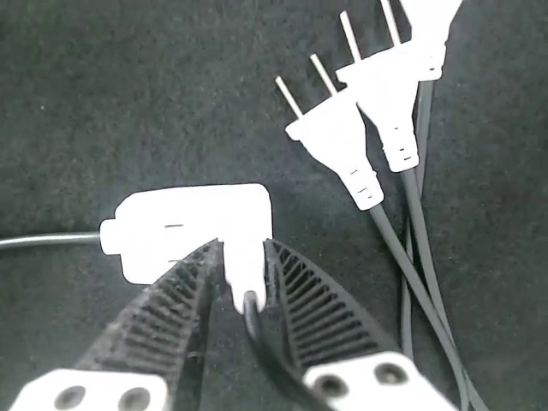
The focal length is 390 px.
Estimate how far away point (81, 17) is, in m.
0.118
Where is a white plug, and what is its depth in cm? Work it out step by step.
Pixel: (330, 130)
Opposite edges: (309, 152), (361, 119)
Size in the image = √((361 − 309)² + (152 − 119)²) = 62 px
Actual size ≈ 1.9 cm
Distance = focal length × actual size ÷ size in the image = 390 × 1.9 ÷ 62 = 12.0 cm
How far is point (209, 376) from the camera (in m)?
0.161
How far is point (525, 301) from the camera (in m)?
0.154
